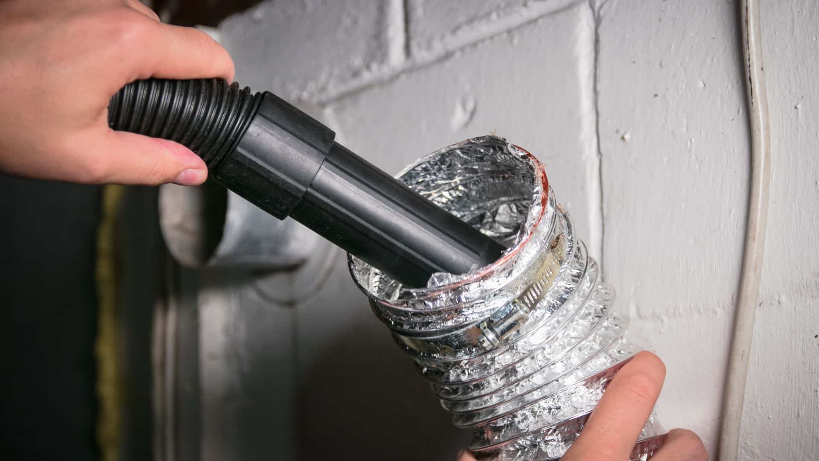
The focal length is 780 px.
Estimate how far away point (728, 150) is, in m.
0.45
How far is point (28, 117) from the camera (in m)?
0.33
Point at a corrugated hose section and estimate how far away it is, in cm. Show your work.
Position in the image: (187, 113)
Edges: (108, 105), (249, 120)
Apparent size = √((249 − 108)² + (120 − 105)²) = 142 px
Physical size ≈ 6.5 cm
Distance = focal length × physical size / apparent size = 780 × 6.5 / 142 = 35.7 cm
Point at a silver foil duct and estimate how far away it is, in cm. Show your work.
Position in the image: (509, 311)
Edges: (455, 146), (556, 456)
Apparent size = √((556 − 455)² + (456 − 146)²) = 326 px
Physical size ≈ 16.9 cm
Distance = focal length × physical size / apparent size = 780 × 16.9 / 326 = 40.4 cm
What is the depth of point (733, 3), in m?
0.45
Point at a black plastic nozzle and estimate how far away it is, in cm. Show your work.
Position in the image: (305, 174)
Edges: (128, 85), (478, 266)
Apparent size = √((478 − 128)² + (266 − 85)²) = 394 px
Physical size ≈ 18.9 cm
Distance = focal length × physical size / apparent size = 780 × 18.9 / 394 = 37.4 cm
